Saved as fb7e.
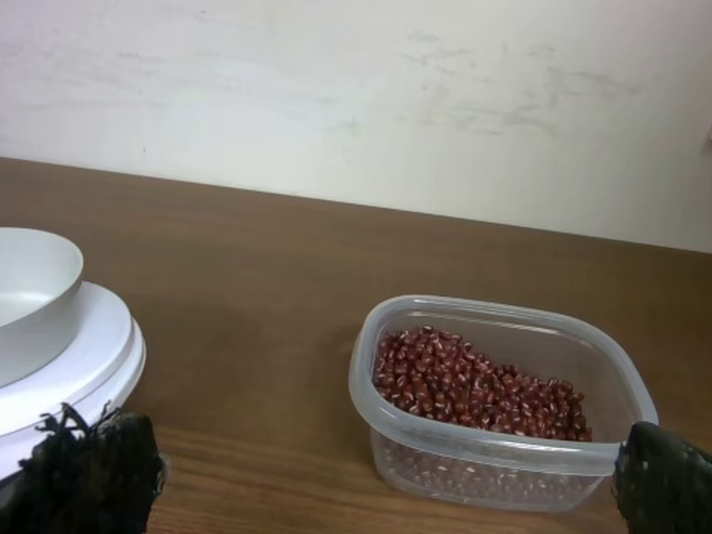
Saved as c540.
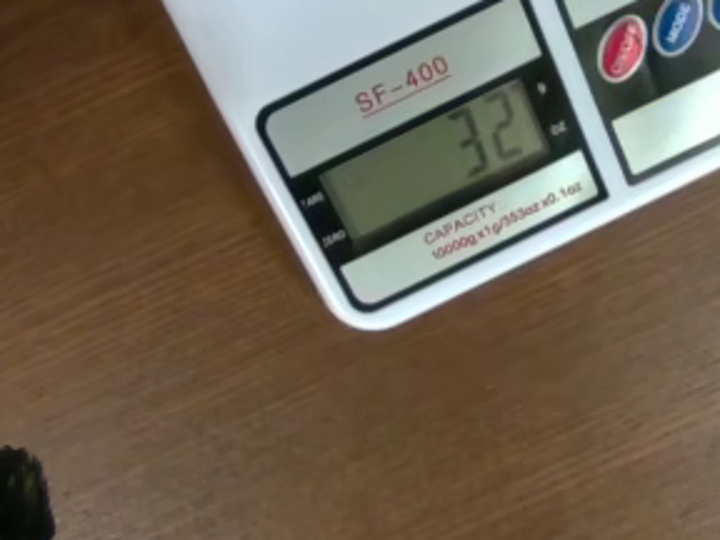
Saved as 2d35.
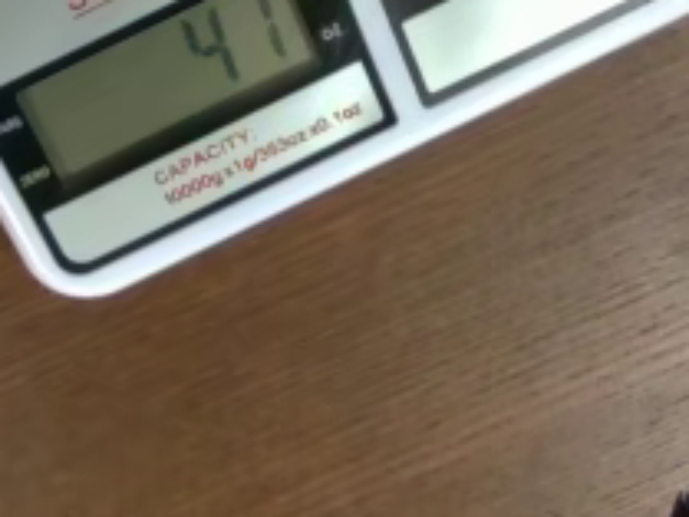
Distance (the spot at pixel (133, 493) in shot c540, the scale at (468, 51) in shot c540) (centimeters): 14.6
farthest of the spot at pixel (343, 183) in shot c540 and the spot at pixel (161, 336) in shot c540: spot at pixel (161, 336) in shot c540
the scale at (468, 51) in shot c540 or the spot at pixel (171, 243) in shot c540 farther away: spot at pixel (171, 243) in shot c540
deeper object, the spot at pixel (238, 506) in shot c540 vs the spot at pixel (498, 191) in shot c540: spot at pixel (238, 506) in shot c540
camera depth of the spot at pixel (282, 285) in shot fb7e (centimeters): 44.8
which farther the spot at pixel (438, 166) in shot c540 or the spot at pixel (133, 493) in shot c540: spot at pixel (133, 493) in shot c540
